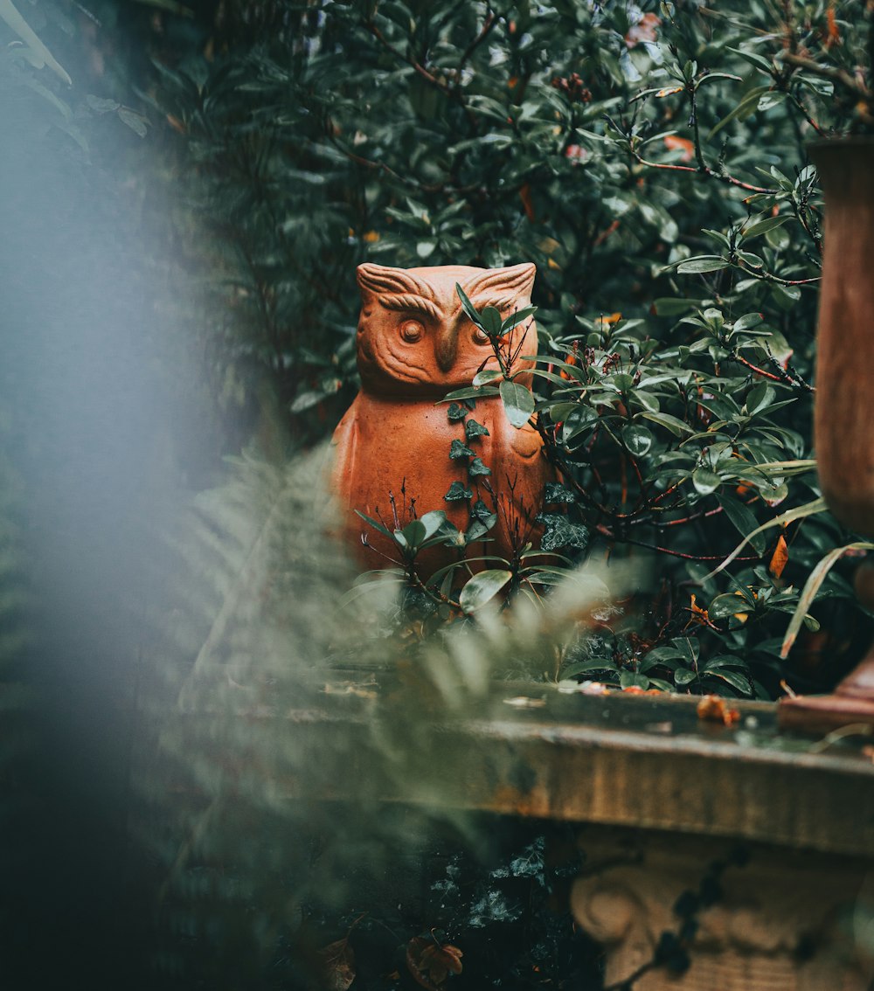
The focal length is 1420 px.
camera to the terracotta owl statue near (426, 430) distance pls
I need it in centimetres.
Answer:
Looks like 159.2 cm.
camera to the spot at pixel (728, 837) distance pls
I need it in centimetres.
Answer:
Looks like 117.8 cm.
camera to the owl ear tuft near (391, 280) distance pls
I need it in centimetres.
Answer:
Looks like 159.5 cm.
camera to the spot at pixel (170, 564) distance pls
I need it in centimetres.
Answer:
Looks like 120.5 cm.
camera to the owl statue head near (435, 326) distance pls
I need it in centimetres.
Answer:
Looks like 158.3 cm.
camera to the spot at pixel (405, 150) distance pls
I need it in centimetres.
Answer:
Looks like 207.3 cm.
